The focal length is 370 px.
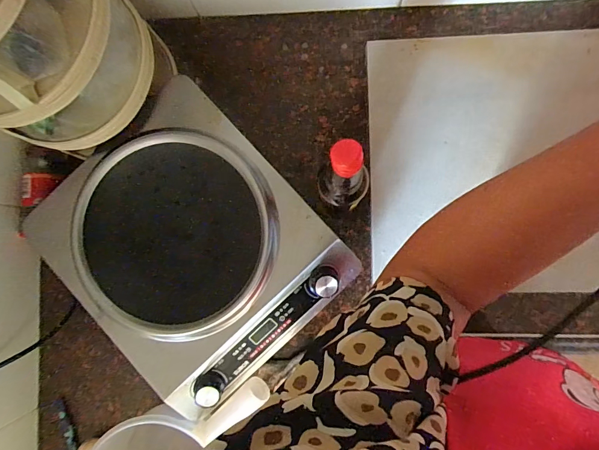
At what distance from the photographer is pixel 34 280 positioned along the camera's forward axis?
0.68m

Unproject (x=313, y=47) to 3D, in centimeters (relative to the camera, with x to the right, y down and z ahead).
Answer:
(2.3, -29.8, 62.4)

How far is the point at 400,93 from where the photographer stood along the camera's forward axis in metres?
0.56

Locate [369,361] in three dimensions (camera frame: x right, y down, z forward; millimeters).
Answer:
(44, 86, 234)

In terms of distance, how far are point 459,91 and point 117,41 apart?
1.591 feet

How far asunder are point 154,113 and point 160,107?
1.3 centimetres

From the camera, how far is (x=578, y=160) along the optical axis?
0.774 ft

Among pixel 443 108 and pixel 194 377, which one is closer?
pixel 194 377

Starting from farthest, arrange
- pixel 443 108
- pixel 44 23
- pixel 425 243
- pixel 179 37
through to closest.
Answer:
pixel 179 37, pixel 443 108, pixel 44 23, pixel 425 243

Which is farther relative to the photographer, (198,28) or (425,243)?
(198,28)

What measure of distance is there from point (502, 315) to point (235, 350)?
1.344 feet

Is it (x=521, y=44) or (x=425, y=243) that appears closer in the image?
(x=425, y=243)

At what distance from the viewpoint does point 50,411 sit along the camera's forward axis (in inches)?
23.08

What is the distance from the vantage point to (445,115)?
573 millimetres

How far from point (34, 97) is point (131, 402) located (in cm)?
46.0

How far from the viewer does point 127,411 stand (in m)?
0.59

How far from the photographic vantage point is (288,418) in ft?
0.69

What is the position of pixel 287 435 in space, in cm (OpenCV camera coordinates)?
(-0.6, 11.5, 20.3)

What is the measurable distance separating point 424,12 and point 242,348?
0.59 m

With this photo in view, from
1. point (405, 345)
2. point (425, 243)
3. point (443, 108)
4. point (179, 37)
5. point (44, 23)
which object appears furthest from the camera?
point (179, 37)

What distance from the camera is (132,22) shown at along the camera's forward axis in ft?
1.64

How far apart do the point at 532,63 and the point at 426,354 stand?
55.0 cm

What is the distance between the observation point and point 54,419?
1.933 feet
